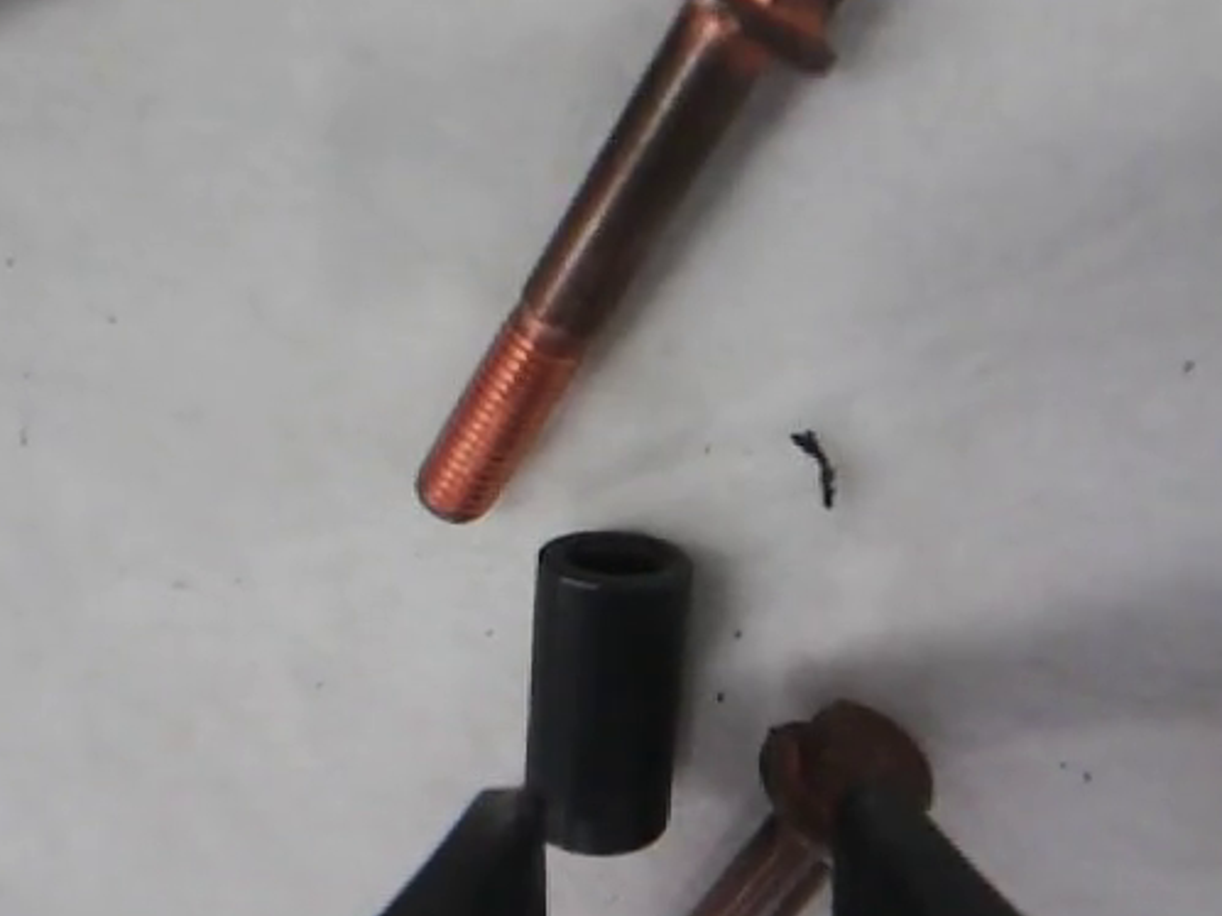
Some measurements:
Q1. Could you tell me the width of the short black tubular sleeve in cm?
A1. Probably around 1.8 cm.

Q2. I'm curious how long the short black tubular sleeve is. Answer in cm.
A2. Around 3.8 cm long.

Q3. What's the 3D distance the short black tubular sleeve at pixel (611, 689) to the copper-coloured flanged metal bolt at pixel (630, 241) in cm?
A3. Just about 5.0 cm.

